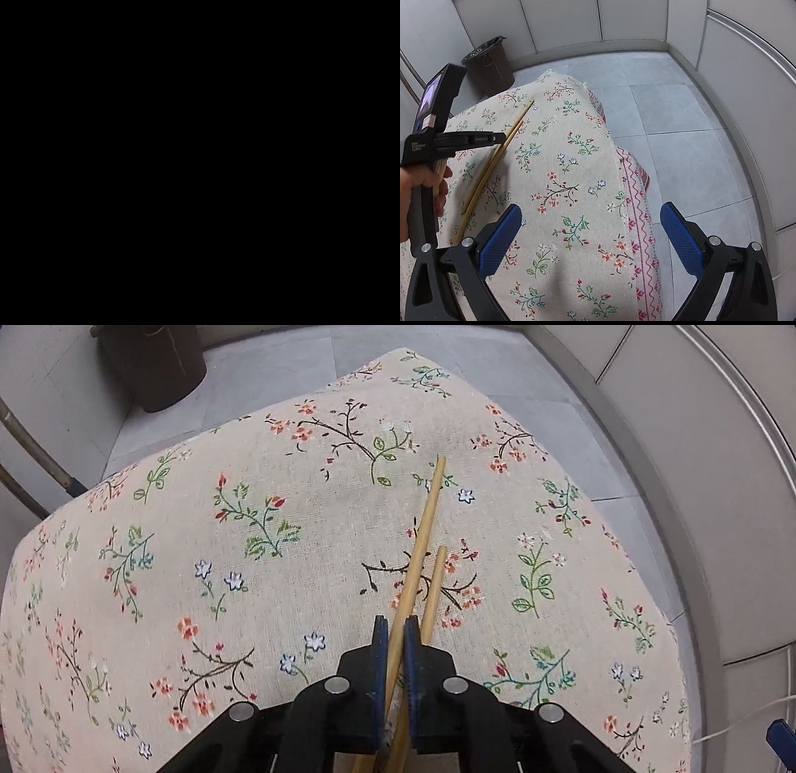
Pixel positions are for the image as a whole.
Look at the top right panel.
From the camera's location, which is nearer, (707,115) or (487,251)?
(487,251)

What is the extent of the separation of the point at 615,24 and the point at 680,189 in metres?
0.911

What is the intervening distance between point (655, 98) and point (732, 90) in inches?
13.08

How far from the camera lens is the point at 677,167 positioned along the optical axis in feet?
1.643

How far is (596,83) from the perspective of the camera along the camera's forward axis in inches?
29.72

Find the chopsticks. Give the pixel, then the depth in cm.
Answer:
(492, 164), 23.8 cm

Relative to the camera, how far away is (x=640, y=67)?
803mm

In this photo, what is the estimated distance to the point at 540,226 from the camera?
0.611 ft

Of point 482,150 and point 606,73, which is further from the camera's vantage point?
point 606,73

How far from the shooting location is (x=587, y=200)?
0.200 metres

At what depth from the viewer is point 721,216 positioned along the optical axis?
400 millimetres

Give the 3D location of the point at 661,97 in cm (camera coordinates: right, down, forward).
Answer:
(27.5, -27.2, 66.9)

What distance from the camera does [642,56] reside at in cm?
87.7

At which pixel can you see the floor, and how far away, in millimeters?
(692, 141), 543 millimeters

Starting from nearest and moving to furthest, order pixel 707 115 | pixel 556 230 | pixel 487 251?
pixel 487 251, pixel 556 230, pixel 707 115

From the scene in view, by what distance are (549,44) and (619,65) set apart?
44.3 centimetres

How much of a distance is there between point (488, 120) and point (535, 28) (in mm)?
807

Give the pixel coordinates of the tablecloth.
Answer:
[566,168]

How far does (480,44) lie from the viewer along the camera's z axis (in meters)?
0.695

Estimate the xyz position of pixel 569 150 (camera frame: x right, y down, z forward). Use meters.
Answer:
(-0.039, -0.014, 0.233)
